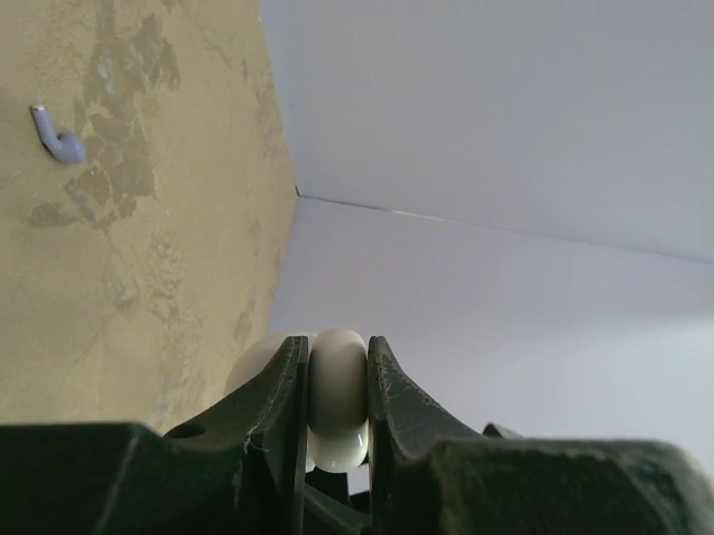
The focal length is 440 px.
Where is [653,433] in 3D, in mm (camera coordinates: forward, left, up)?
(775, -540, -301)

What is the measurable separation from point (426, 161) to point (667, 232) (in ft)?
1.620

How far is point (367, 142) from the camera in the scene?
71.5cm

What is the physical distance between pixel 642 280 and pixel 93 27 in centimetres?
98.7

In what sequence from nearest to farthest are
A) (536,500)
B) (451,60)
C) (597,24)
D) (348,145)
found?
(536,500)
(597,24)
(451,60)
(348,145)

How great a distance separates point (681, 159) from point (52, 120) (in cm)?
75.6

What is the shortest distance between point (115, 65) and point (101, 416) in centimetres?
23.1

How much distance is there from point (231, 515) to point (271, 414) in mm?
29

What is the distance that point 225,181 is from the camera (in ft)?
1.538

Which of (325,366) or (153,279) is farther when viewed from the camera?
(153,279)

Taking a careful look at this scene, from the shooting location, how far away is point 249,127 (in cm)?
51.6

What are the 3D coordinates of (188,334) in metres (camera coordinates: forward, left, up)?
(0.434, 0.167, -0.066)

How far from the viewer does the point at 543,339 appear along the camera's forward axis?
32.58 inches

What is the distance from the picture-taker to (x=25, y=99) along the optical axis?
0.660ft

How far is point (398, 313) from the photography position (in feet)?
2.737

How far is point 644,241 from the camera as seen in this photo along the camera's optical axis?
861 mm

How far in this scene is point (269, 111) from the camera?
58.4 centimetres

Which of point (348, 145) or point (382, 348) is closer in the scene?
point (382, 348)

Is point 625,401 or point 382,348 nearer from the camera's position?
point 382,348

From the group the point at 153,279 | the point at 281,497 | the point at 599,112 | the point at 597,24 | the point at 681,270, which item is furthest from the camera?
the point at 681,270

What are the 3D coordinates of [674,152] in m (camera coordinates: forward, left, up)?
(0.619, -0.458, 0.166)

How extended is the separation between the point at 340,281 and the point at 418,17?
487 mm

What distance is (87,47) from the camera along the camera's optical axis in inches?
9.23
